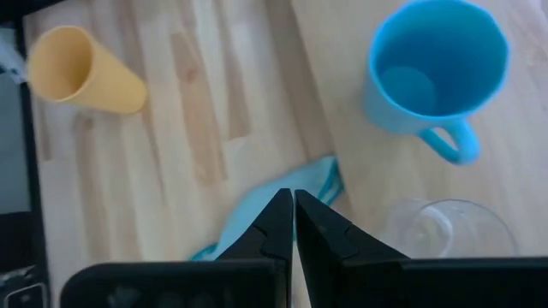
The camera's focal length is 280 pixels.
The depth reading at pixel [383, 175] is 27.4 centimeters.
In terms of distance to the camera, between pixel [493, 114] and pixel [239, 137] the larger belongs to pixel [239, 137].
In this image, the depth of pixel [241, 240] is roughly 6.7 centimeters.
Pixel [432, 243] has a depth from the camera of 25.5 centimeters.
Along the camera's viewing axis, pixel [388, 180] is 27.3 centimeters out.
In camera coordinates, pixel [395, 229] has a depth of 26.5 centimeters.
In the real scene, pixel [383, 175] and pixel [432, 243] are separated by 7.5 centimeters, point to point.
